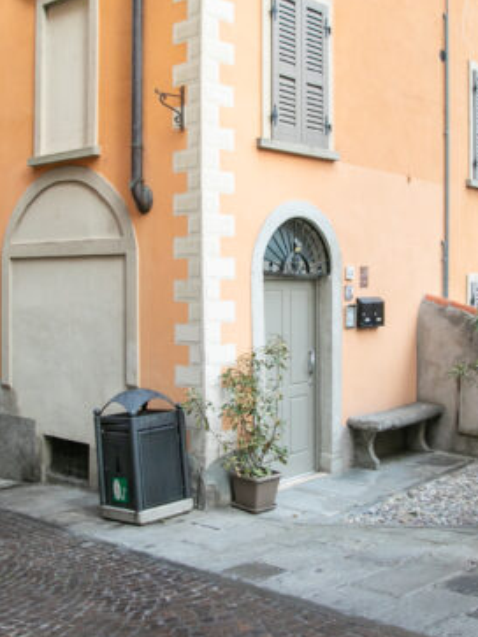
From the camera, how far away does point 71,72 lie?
909 centimetres

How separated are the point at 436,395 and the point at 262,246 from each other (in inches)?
133

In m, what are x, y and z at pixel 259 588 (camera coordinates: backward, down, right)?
(-5.68, 1.76, 0.13)

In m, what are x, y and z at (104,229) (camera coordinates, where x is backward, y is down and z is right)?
(-8.64, -0.90, -1.35)

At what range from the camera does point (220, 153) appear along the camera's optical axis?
774cm

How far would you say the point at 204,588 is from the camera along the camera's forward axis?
225 inches

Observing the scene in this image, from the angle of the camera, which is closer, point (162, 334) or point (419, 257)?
point (162, 334)

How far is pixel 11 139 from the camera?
9966mm

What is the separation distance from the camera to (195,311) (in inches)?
301

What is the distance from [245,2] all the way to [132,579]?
17.2 ft

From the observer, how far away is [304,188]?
8.71 metres

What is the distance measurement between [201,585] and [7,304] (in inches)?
209

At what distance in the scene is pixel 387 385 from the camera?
996cm

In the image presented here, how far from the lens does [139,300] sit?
26.9 feet

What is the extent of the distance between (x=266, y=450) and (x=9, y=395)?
3.78 m

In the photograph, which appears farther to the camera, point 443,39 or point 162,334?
point 443,39

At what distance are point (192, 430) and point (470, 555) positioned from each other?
104 inches

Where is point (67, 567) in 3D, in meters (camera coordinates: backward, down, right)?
(-6.34, 1.80, -1.24)

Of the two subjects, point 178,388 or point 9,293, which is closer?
point 178,388

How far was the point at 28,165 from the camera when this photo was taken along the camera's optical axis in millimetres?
9602

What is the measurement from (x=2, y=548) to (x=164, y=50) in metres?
4.56
